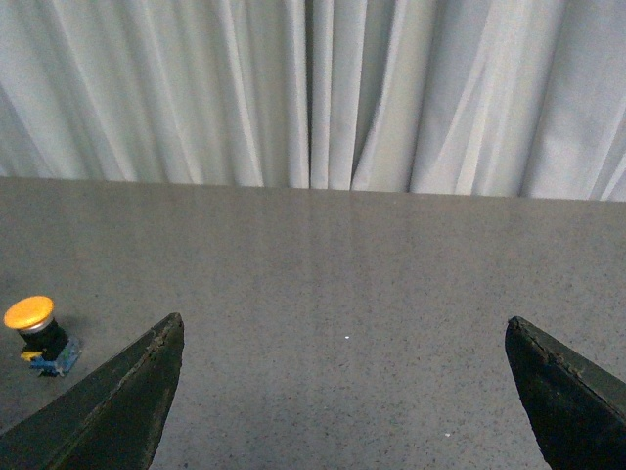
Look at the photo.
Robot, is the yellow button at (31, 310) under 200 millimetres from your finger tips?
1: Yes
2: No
2
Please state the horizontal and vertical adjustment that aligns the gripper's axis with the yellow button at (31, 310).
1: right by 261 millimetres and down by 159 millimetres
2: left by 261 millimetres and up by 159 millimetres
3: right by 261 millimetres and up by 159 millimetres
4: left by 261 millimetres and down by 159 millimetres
4
